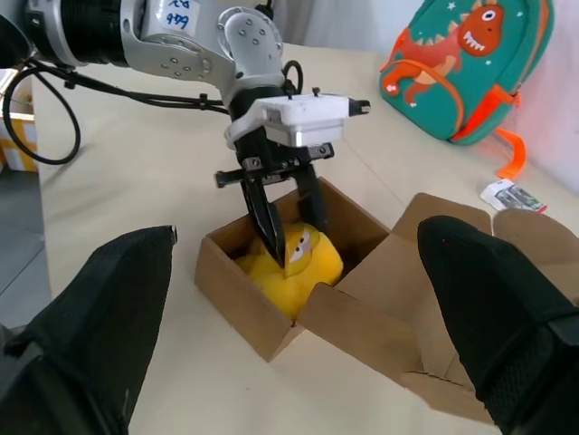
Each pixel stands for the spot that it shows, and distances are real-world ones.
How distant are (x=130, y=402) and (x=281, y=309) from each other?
19.1cm

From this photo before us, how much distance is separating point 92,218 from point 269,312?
0.194 meters

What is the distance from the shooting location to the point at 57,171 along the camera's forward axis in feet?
1.168

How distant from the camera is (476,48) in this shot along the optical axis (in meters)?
0.599

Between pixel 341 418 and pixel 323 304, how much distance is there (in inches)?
3.65

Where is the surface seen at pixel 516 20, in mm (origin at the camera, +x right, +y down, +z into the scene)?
(374, -304, 559)

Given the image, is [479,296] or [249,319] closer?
[479,296]

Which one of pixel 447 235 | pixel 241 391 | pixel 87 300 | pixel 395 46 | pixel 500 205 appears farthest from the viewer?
pixel 395 46

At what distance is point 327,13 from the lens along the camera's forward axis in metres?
1.197

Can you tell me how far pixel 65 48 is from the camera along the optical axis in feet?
0.845

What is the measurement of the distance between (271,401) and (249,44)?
25.1 cm

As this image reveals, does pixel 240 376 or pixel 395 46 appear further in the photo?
pixel 395 46

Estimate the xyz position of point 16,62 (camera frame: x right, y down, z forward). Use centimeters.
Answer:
(-19.5, -11.0, 26.1)

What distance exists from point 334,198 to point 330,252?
0.237ft

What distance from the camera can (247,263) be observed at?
0.282 m

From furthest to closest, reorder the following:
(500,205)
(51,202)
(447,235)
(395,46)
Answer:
1. (395,46)
2. (500,205)
3. (51,202)
4. (447,235)

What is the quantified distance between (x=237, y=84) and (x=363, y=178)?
0.281 m

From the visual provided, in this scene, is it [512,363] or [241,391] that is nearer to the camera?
[512,363]

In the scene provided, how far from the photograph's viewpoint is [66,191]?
1.117ft

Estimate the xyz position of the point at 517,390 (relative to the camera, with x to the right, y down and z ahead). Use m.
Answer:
(0.043, 0.032, 0.063)

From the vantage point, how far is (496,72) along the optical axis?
1.899 ft

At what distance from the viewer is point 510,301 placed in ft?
0.210

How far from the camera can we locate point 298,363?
0.268 meters
